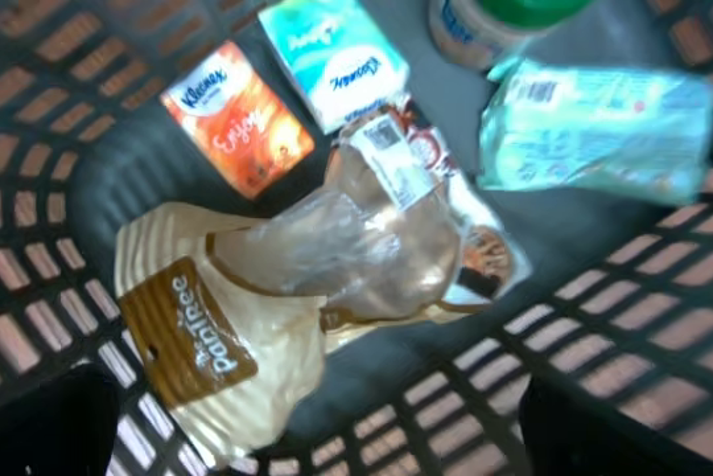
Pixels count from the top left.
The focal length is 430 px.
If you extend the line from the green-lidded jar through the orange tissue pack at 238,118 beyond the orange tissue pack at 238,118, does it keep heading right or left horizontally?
Left.
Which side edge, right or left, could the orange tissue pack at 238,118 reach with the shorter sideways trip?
Left.
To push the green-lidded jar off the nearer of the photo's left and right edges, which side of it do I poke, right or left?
Left.
